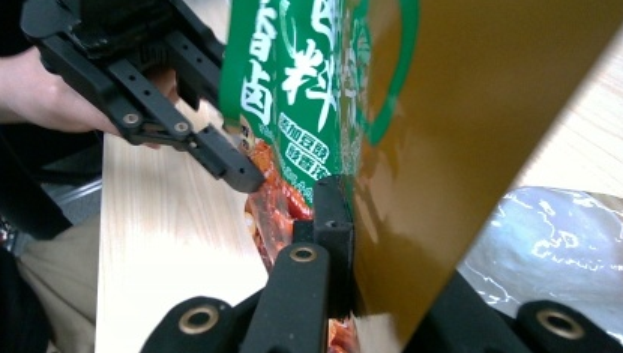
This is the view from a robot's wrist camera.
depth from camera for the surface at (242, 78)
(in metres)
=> 0.149 m from the camera.
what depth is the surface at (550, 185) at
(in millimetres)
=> That's 206 mm.
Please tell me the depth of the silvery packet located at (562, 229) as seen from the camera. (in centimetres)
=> Maybe 15.1 cm.
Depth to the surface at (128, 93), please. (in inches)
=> 6.4 in or so.
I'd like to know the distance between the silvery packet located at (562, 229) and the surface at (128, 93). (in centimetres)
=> That's roughly 21.9 cm.
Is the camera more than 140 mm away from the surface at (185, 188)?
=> yes
